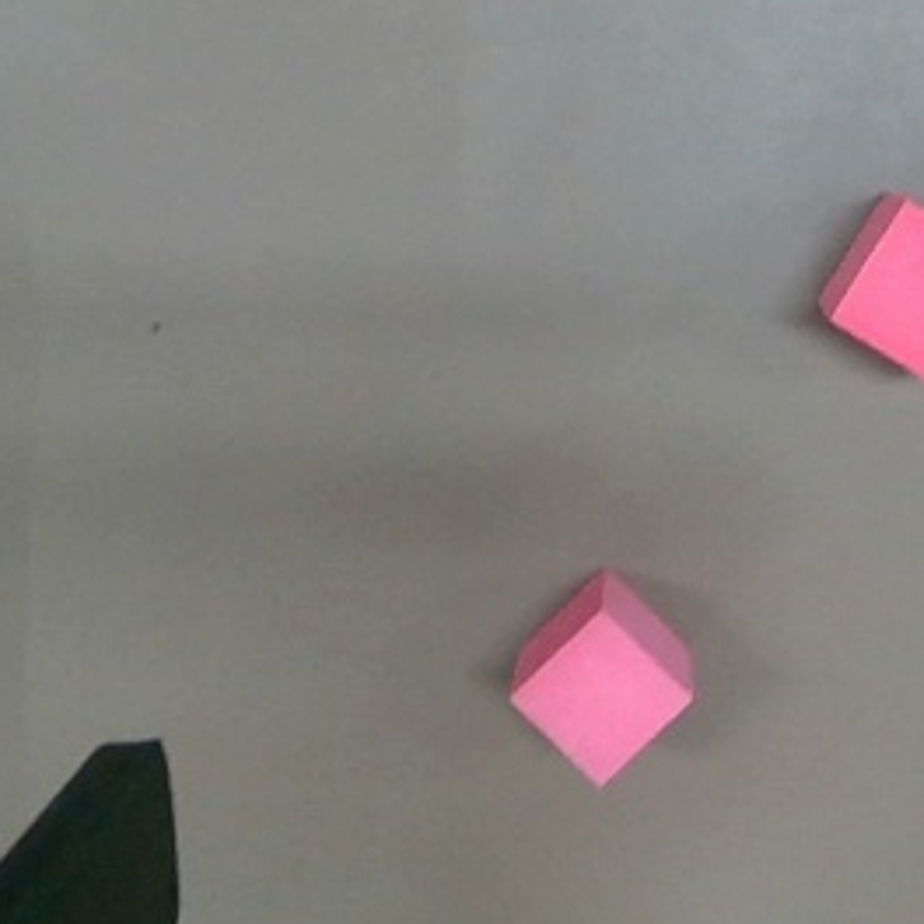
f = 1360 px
gripper aperture needed for the pink block near [603, 680]?
A) 4.2 centimeters
B) 7.1 centimeters
C) 2.5 centimeters
B)
